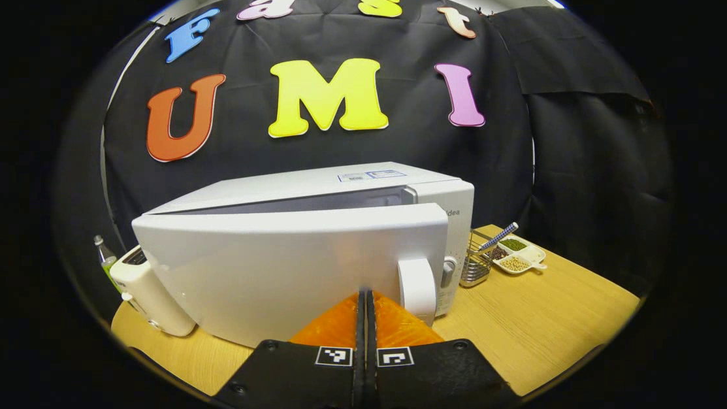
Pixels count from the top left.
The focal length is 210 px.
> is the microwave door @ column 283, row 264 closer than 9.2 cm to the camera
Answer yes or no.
no
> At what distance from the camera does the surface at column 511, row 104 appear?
61.9 cm
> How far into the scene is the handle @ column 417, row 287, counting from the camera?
12.1 cm
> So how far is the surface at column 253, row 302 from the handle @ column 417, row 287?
12.8 cm
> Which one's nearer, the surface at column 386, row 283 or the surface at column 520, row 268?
the surface at column 386, row 283
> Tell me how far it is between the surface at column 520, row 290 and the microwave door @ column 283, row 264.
42.2 cm
